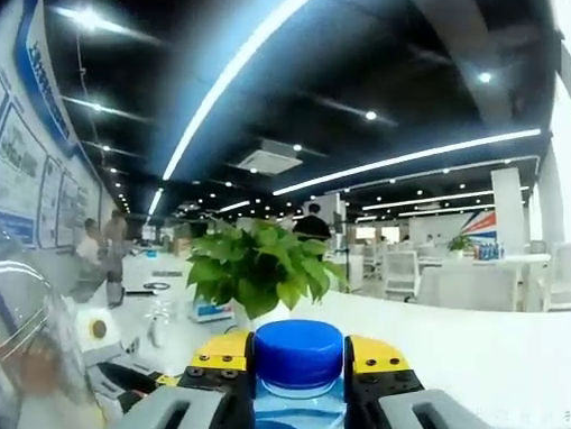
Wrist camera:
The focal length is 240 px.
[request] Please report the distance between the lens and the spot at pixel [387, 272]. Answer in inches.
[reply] 107.6 inches
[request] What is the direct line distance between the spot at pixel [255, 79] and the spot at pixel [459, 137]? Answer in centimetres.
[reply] 311.2 centimetres
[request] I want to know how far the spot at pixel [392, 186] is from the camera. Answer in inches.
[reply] 189.1 inches
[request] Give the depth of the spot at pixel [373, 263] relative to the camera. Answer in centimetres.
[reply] 454.4 centimetres
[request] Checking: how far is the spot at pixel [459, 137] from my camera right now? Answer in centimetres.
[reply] 285.4 centimetres
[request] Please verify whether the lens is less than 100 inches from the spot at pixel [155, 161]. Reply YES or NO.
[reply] NO
